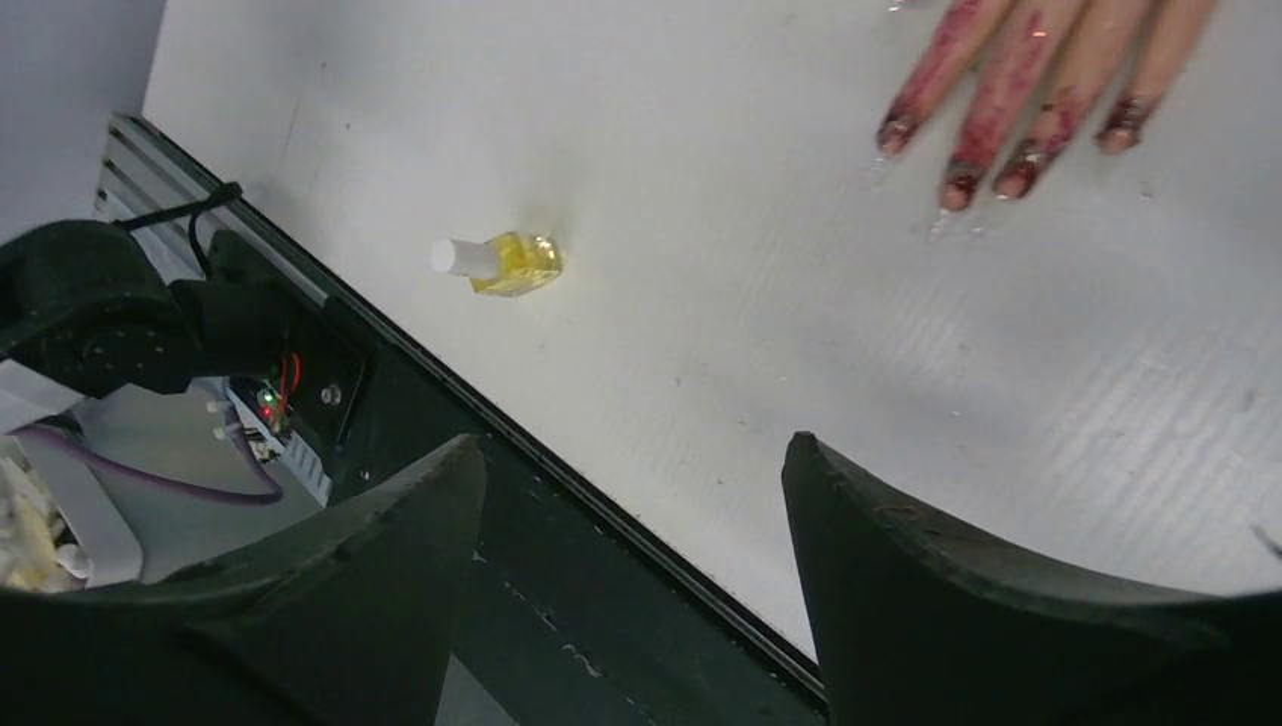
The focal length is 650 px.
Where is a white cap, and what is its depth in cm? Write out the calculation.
Location: (460, 257)
Endpoints: (431, 254), (501, 264)
Span in the image = √((501 - 431)² + (264 - 254)²) = 71 px
True span ≈ 3.1 cm
Depth = focal length × true span / span in the image = 650 × 3.1 / 71 = 28.4 cm
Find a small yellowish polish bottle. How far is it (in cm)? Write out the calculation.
Location: (510, 263)
Endpoints: (496, 236), (496, 295)
Span in the image = 295 - 236 = 59 px
True span ≈ 2.8 cm
Depth = focal length × true span / span in the image = 650 × 2.8 / 59 = 30.8 cm
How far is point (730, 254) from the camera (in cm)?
28.6
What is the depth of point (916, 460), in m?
0.25
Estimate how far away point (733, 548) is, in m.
0.29
